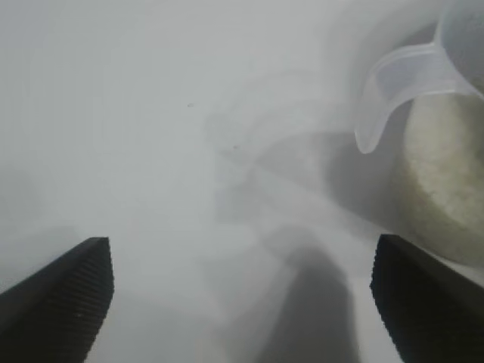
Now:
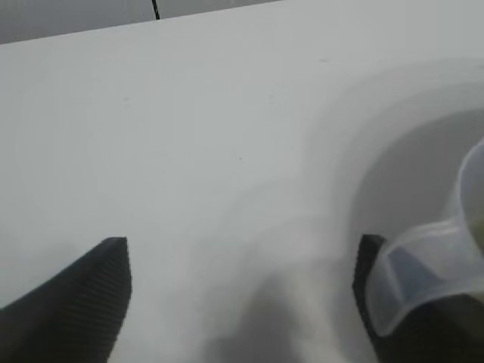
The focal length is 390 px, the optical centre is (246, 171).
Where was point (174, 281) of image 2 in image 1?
[199, 136]
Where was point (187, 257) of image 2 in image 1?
[211, 118]
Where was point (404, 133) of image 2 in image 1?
[420, 22]
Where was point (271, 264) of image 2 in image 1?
[286, 126]
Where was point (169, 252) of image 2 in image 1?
[195, 114]
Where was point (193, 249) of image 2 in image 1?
[216, 112]
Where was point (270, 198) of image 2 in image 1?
[288, 74]
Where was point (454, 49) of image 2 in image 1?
out of view
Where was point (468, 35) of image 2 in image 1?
out of view
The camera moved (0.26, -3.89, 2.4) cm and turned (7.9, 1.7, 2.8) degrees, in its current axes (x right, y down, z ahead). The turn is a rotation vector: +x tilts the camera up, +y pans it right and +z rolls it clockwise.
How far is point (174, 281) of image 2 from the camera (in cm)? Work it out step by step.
In image 1: (199, 136)
Lens distortion: small
With the camera's turn undone = (199, 136) rotated by (-7.9, -1.7, -2.8) degrees = (187, 192)
Shift in y = 192 - 281 = -89 px
Pixels from centre = 192 - 171 = 21 px
Depth = (focal length * move down - pixels from centre * move ahead) / shift = (390 * (-3.89) - 21 * 2.4) / (-89) = (-1517.1 - 50.4) / (-89) = -1567.5 / (-89) = 17.6 cm
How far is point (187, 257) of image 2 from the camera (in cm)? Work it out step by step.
In image 1: (211, 118)
Lens distortion: small
With the camera's turn undone = (211, 118) rotated by (-7.9, -1.7, -2.8) degrees = (198, 174)
Shift in y = 174 - 257 = -83 px
Pixels from centre = 174 - 171 = 3 px
Depth = (focal length * move down - pixels from centre * move ahead) / shift = (390 * (-3.89) - 3 * 2.4) / (-83) = (-1517.1 - 7.2) / (-83) = -1524.3 / (-83) = 18.4 cm
